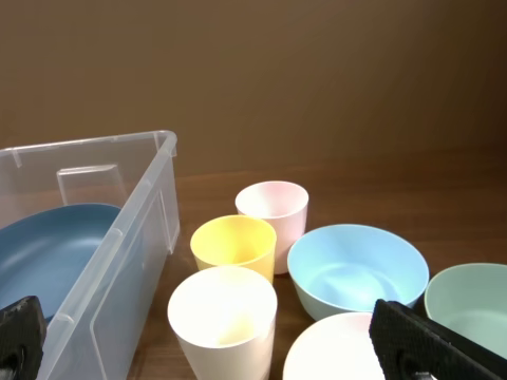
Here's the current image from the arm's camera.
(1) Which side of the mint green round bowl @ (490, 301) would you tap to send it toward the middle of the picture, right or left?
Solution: right
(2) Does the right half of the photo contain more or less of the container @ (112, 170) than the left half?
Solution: less
